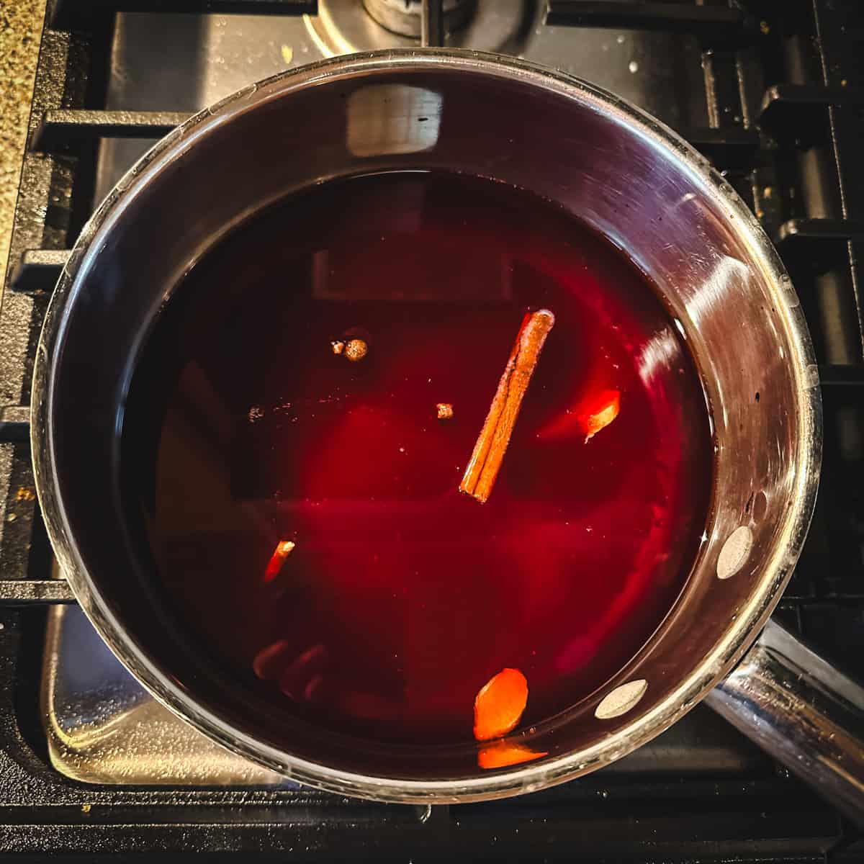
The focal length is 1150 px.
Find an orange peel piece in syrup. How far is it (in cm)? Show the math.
Pixel: (500, 704)
Endpoints: (480, 740), (518, 670)
Span in pixels = √((518 − 480)² + (740 − 670)²) = 80 px
Actual span ≈ 2.3 cm
Depth = focal length × actual span ÷ span in pixels = 1150 × 2.3 ÷ 80 = 33.1 cm
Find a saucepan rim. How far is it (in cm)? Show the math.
Pixel: (515, 775)
Endpoints: (49, 321), (799, 551)
Span in pixels = √((799 − 49)² + (551 − 321)²) = 784 px
Actual span ≈ 20.4 cm
Depth = focal length × actual span ÷ span in pixels = 1150 × 20.4 ÷ 784 = 29.9 cm
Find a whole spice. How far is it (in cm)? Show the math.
Pixel: (505, 406)
Endpoints: (472, 496), (541, 309)
Span in pixels = √((541 − 472)² + (496 − 309)²) = 199 px
Actual span ≈ 6.0 cm
Depth = focal length × actual span ÷ span in pixels = 1150 × 6.0 ÷ 199 = 34.7 cm
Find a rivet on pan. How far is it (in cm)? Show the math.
Pixel: (734, 552)
Endpoints: (721, 578), (747, 526)
Span in pixels = √((747 − 721)² + (578 − 526)²) = 58 px
Actual span ≈ 1.6 cm
Depth = focal length × actual span ÷ span in pixels = 1150 × 1.6 ÷ 58 = 31.7 cm
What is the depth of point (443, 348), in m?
0.349
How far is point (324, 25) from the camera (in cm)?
37.7
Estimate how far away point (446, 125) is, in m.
0.343
